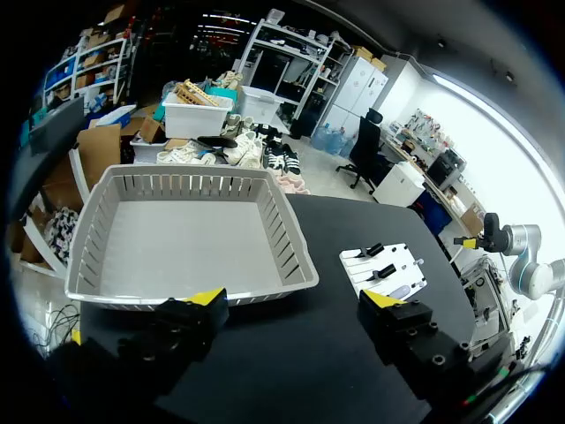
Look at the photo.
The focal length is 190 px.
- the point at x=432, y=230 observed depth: 94.6 in
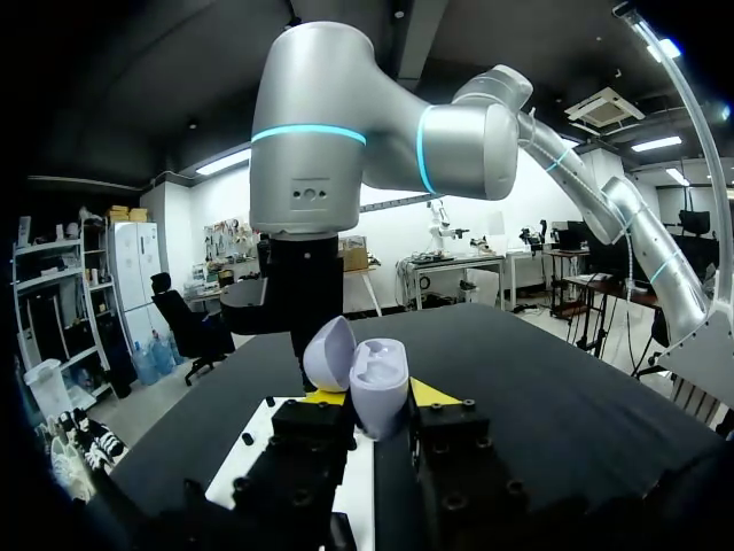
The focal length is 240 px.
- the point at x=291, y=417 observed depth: 2.9 in
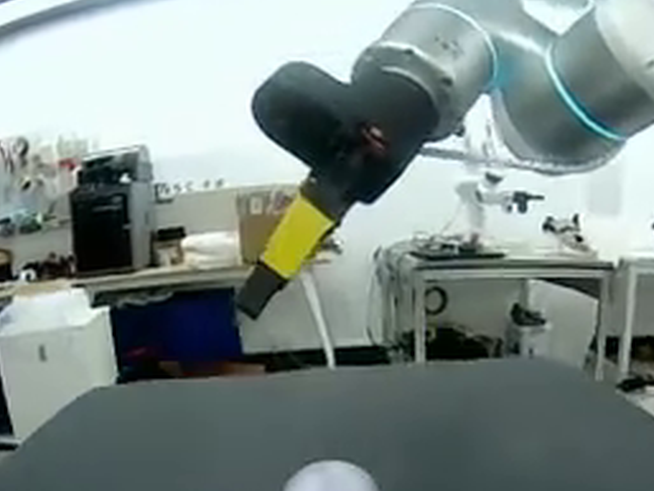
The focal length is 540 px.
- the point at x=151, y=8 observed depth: 121.2 in
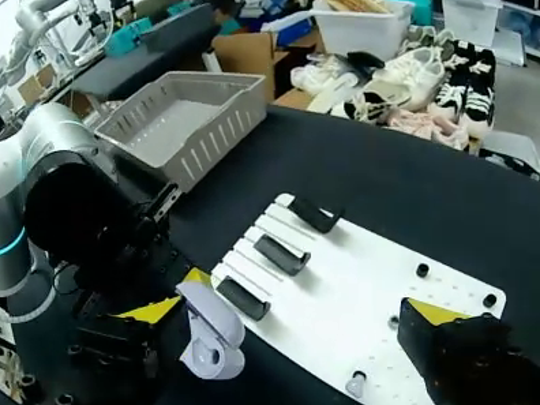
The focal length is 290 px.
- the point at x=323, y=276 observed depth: 11.3 in
